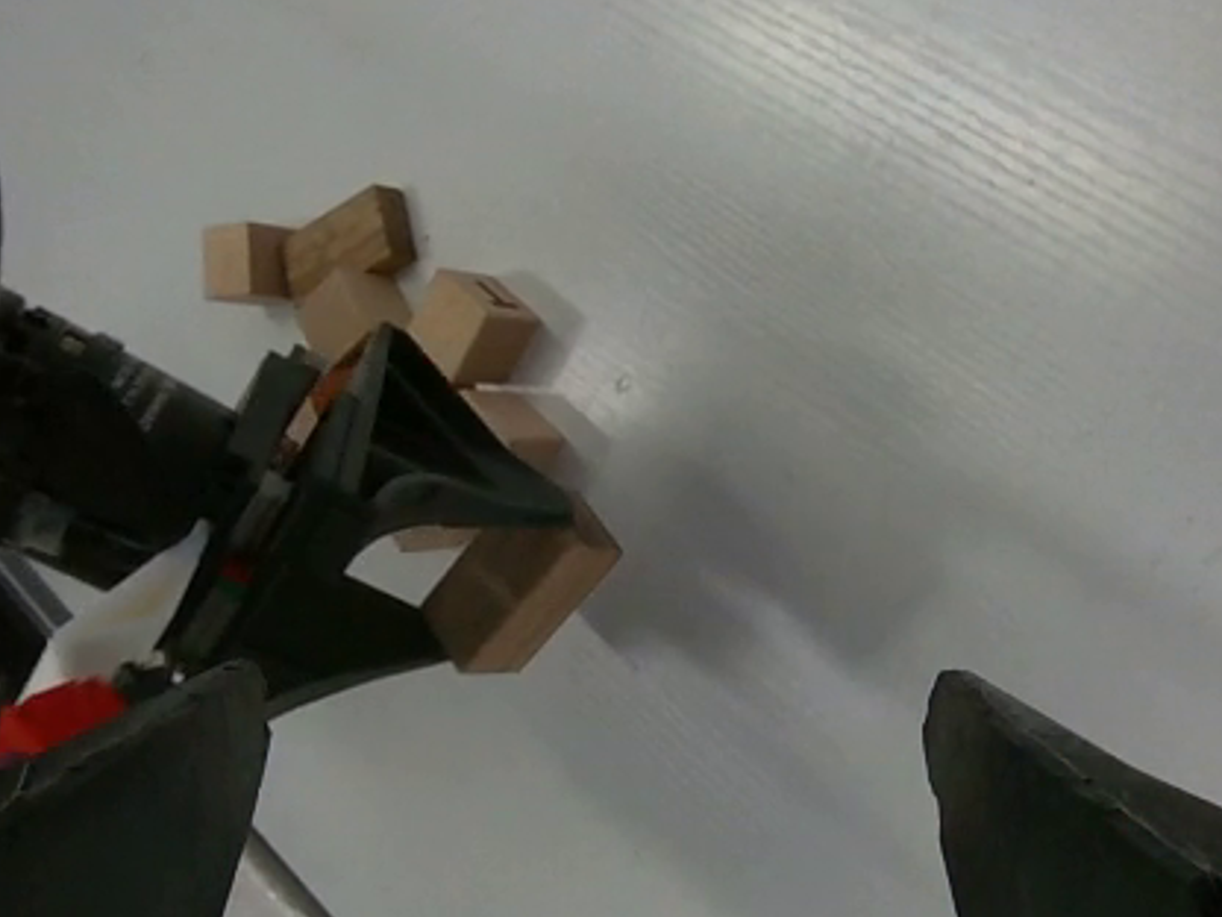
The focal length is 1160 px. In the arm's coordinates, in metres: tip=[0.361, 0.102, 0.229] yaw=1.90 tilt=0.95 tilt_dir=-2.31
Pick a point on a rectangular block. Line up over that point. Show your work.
Rectangular block: at (365, 236)
Where the gripper would land: (1045, 560)
Gap right in the picture: about -0.253 m
Gap up in the picture: about 0.112 m
Picture right, in the arm's axes = (cos(yaw), sin(yaw)) = (cos(1.90), sin(1.90)) = (-0.323, 0.946)
Picture up, in the arm's axes = (-sin(yaw), cos(yaw)) = (-0.946, -0.323)
Move = gap right * picture right + gap up * picture up = -0.253 * (-0.323, 0.946) + 0.112 * (-0.946, -0.323) = (-0.024, -0.276) m
Goal = tip + move = (0.361, 0.102) + (-0.024, -0.276) = (0.337, -0.174) m
Distance to move = sqrt((-0.024)^2 + (-0.276)^2) = 0.277 m
Lined up before the move (within 0.02 m)? 0.277 >= 0.02, so no
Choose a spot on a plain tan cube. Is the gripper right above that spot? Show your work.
Plain tan cube: at (477, 330)
Where the gripper would land: (1045, 560)
Gap right in the picture: about -0.185 m
Gap up in the picture: about 0.072 m
Picture right, in the arm's axes = (cos(yaw), sin(yaw)) = (cos(1.90), sin(1.90)) = (-0.323, 0.946)
Picture up, in the arm's axes = (-sin(yaw), cos(yaw)) = (-0.946, -0.323)
Move = gap right * picture right + gap up * picture up = -0.185 * (-0.323, 0.946) + 0.072 * (-0.946, -0.323) = (-0.008, -0.198) m
Goal = tip + move = (0.361, 0.102) + (-0.008, -0.198) = (0.353, -0.096) m
Distance to move = sqrt((-0.008)^2 + (-0.198)^2) = 0.198 m
Lined up (within 0.02 m)? 0.198 >= 0.02, so no
